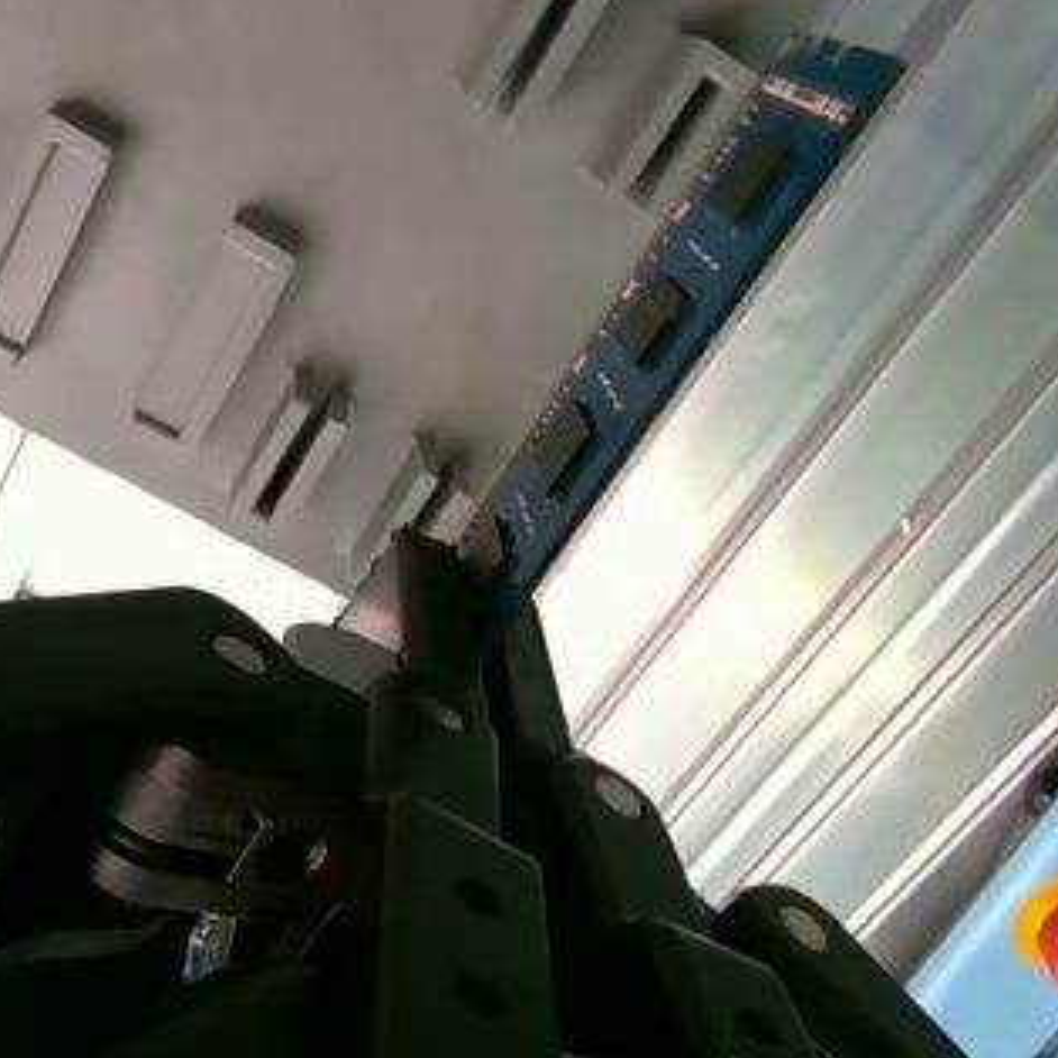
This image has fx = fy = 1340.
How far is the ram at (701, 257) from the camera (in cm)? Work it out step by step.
Actual size ~ 6.1 cm
Edge pixels: (509, 531), (853, 44)
Size in the image = sqrt((853 - 509)**2 + (531 - 44)**2) = 596 px
Distance from the camera = focal length * actual size / size in the image = 1340 * 6.1 / 596 = 13.7 cm
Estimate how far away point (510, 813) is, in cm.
13.2
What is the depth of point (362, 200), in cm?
31.2
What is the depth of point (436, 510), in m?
0.33
